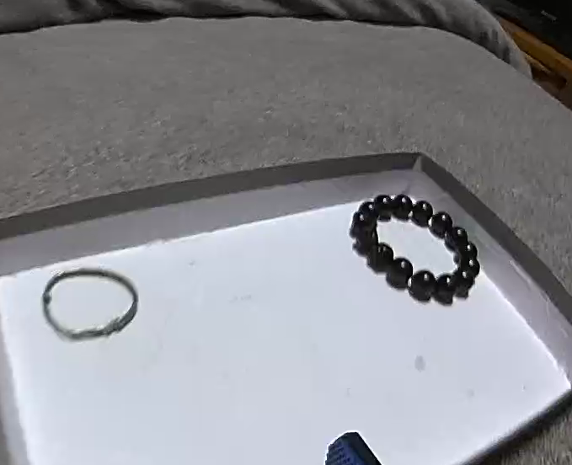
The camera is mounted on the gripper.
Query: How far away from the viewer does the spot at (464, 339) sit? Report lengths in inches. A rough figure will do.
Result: 11 in
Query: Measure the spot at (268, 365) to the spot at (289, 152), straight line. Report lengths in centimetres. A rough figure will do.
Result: 19 cm
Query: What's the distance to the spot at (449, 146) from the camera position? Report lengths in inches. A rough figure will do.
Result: 18 in
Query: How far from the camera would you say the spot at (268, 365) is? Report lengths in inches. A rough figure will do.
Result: 9 in
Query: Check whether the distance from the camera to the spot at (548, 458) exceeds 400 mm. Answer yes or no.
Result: no
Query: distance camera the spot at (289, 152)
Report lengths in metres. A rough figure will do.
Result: 0.39 m
